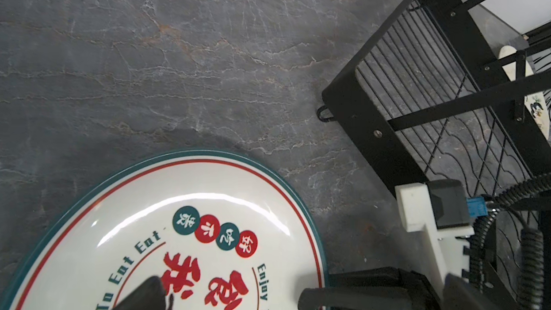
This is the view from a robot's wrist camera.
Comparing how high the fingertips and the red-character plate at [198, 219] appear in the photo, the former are lower.
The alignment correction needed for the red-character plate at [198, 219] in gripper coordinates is 3.0 in left and 2.8 in down.
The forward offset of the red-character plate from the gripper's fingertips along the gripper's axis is 4.0 in.
